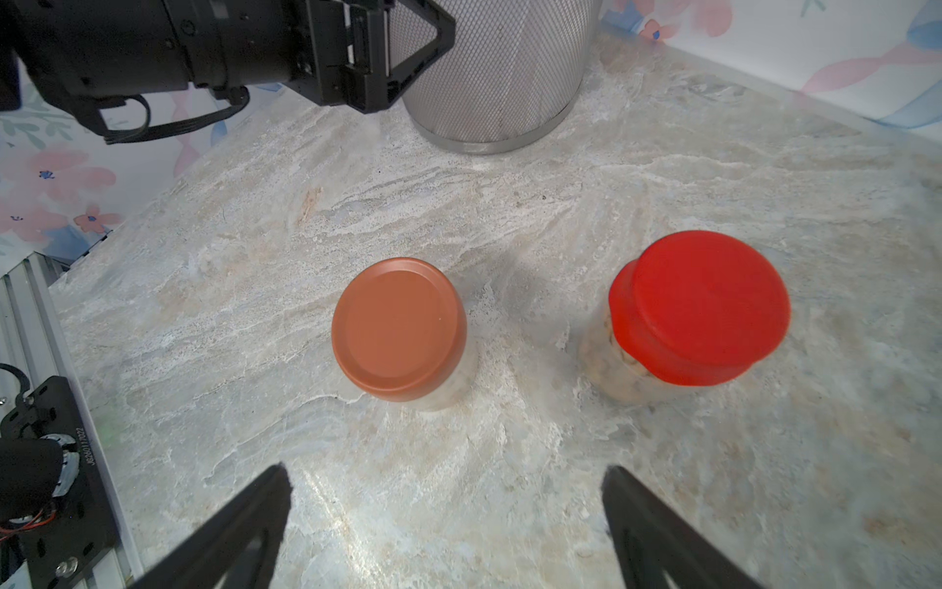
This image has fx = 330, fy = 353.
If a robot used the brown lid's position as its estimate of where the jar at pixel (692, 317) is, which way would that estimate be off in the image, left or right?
left
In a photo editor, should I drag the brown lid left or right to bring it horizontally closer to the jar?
right
